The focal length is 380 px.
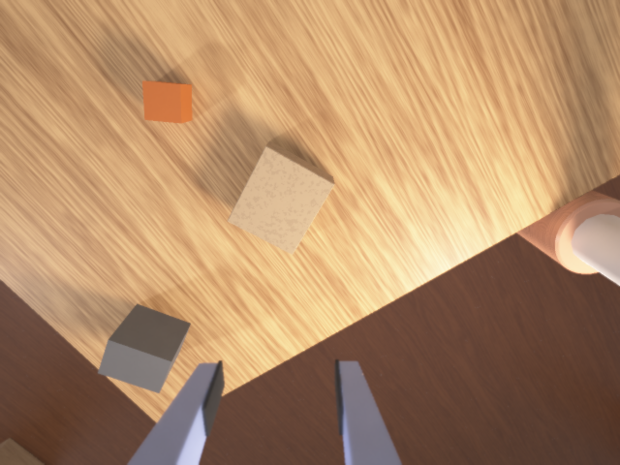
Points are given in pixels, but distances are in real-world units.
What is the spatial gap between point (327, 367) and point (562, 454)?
109.3cm

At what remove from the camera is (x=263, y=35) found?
1.210 ft

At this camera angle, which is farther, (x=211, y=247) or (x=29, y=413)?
(x=29, y=413)

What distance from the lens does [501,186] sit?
42.1cm

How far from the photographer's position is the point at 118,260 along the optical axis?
456 millimetres

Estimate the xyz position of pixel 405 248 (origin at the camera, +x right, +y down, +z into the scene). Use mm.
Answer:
(112, 19, 449)

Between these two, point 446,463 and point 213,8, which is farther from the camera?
point 446,463

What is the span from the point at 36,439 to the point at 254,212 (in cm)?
183.5

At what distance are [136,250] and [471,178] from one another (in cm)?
39.2

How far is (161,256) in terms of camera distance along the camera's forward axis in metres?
0.45

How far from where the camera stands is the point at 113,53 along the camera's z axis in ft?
1.23

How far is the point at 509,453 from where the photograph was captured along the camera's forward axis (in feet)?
5.26

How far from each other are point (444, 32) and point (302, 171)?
7.50 inches

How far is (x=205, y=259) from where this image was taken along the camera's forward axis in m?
0.46

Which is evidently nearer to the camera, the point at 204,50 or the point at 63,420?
the point at 204,50

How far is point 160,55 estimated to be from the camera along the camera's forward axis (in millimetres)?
376

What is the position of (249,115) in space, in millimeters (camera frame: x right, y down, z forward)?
(-63, -121, 396)
